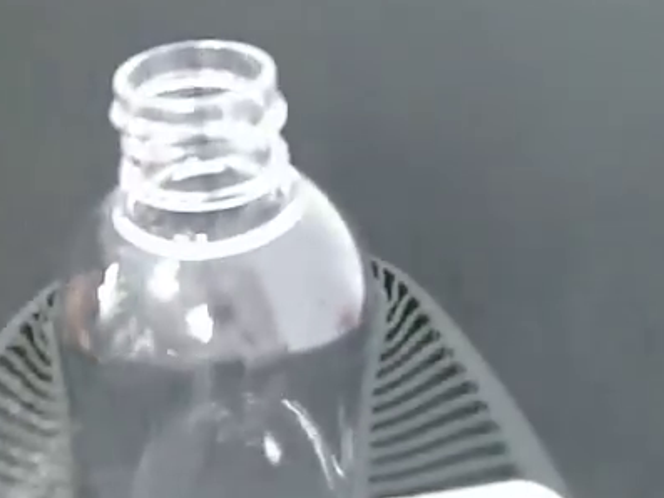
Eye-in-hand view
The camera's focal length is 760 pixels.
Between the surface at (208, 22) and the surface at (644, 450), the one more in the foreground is the surface at (644, 450).
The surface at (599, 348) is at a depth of 22.0 centimetres.
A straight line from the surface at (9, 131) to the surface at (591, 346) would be 17.4 centimetres long.
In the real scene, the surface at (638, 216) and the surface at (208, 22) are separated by 14.9 centimetres, point to point.
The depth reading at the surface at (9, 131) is 21.0 centimetres.
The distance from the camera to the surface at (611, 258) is 23.5 centimetres.
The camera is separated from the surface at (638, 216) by 24.3 centimetres.
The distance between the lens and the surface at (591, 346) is 22.0 centimetres.
